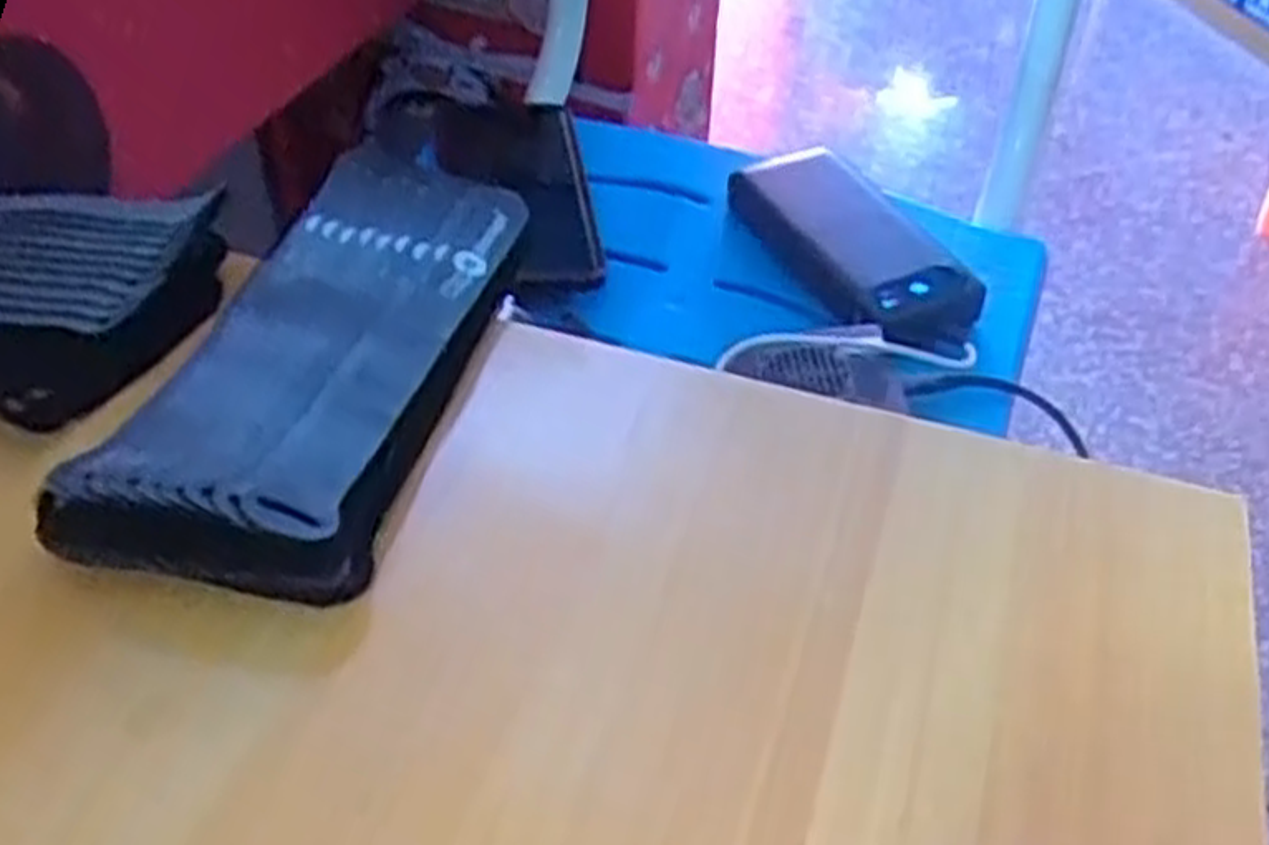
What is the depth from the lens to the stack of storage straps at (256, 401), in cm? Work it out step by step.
Edges: (374, 143), (169, 575)
Real size across the view ≈ 17.2 cm
Size in pixels = √((374 - 169)² + (575 - 143)²) = 478 px
Focal length ≈ 1230 px
Depth = focal length · real size / size in pixels = 1230 · 17.2 / 478 = 44.3 cm
